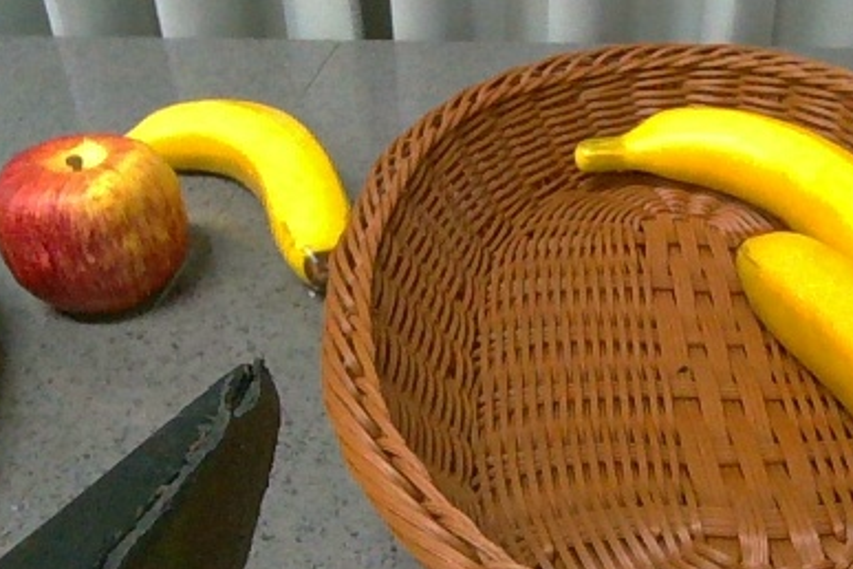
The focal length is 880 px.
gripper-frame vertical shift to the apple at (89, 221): down 11 cm
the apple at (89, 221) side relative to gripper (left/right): left
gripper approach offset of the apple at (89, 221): 20 cm
